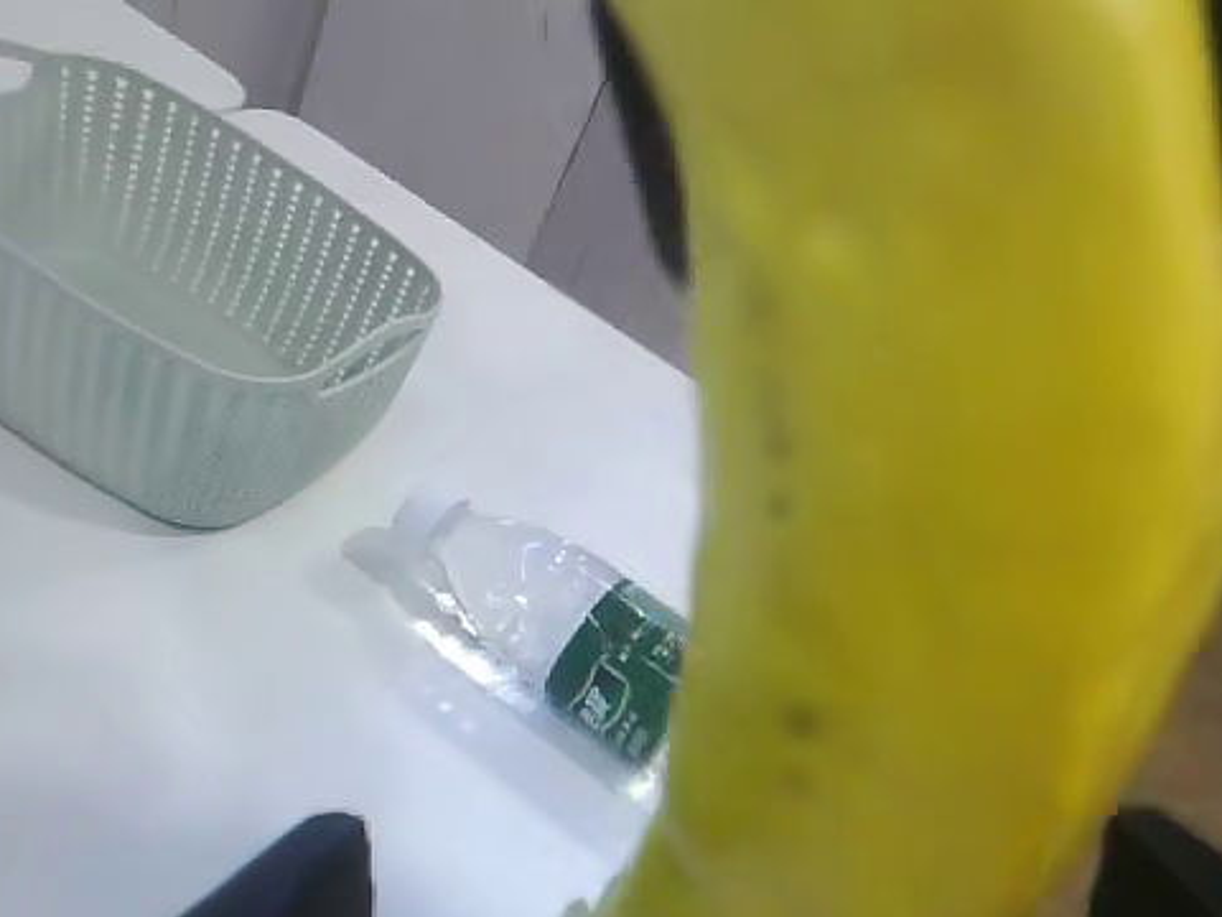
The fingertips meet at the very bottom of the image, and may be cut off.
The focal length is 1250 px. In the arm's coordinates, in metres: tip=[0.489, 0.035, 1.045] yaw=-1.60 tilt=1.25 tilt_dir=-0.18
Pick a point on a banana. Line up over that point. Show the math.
Banana: pixel (991, 294)
Spot straight below the gripper: (735, 899)
Error right in the picture ~ -0.015 m, after correcting for the viewing angle (in raw pixels, the point is right of the landing spot)
Error up in the picture ~ 0.000 m
Picture right, in the arm's axes = (cos(yaw), sin(yaw)) = (cos(-1.60), sin(-1.60)) = (-0.029, -1.000)
Picture up, in the arm's axes = (-sin(yaw), cos(yaw)) = (1.000, -0.029)
Move = error right * picture right + error up * picture up = -0.015 * (-0.029, -1.000) + 0.000 * (1.000, -0.029) = (0.000, 0.015) m
Target = tip + move = (0.489, 0.035) + (0.000, 0.015) = (0.489, 0.050) m
Distance to move = sqrt(0.000**2 + 0.015**2) = 0.015 m
Already lined up (within 0.02 m)? 0.015 < 0.02, so yes
